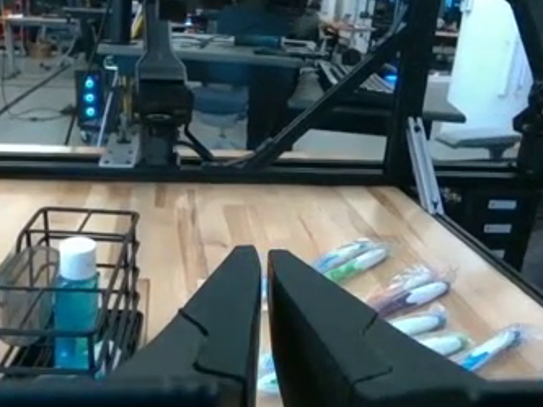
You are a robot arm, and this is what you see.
Question: Guess how far the white-capped blue bottle located at x=75, y=298 is from the lens.
Answer: roughly 30.9cm

Question: Guess how far the point at x=136, y=150 is from the lens.
Answer: roughly 76.3cm

Question: Guess how far the point at x=214, y=184 is from the lens.
Answer: roughly 77.7cm

Question: Guess how far the point at x=410, y=56 is from the lens.
Answer: roughly 77.6cm

Question: Guess how far the point at x=395, y=83 is from the lens.
Answer: roughly 80.4cm

Question: Guess how far the point at x=416, y=69 is from the lens.
Answer: roughly 78.4cm

Question: Depth reading at the point at x=77, y=373?
Answer: roughly 30.2cm

